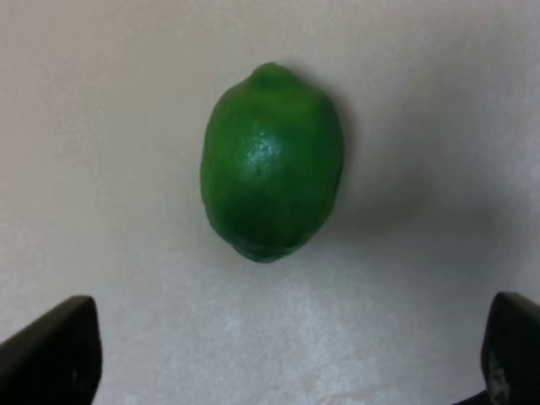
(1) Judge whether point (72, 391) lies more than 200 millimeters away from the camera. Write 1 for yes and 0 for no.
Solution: 0
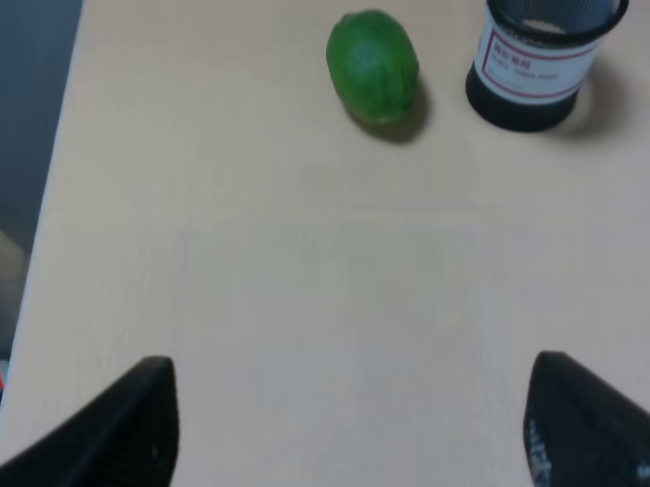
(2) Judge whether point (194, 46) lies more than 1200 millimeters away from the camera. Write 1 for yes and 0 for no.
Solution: 0
